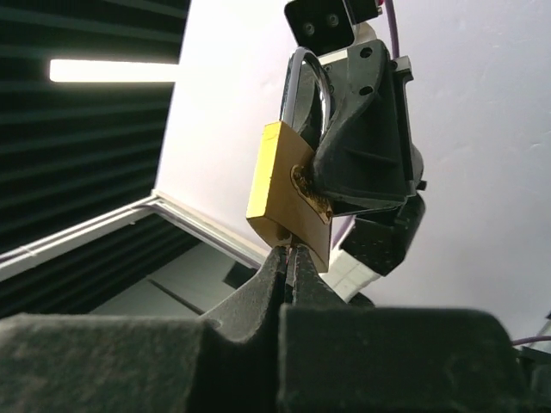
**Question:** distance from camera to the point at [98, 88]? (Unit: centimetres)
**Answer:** About 234.1 centimetres from the camera.

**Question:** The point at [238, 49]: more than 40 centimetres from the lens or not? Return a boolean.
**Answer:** True

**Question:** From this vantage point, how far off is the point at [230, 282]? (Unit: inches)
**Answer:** It's about 44.3 inches away.

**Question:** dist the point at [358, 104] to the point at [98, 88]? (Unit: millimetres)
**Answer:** I get 2499 millimetres.

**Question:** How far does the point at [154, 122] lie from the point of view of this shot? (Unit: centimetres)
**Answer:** Maybe 283.0 centimetres.

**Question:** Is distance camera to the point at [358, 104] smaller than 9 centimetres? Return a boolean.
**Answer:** False

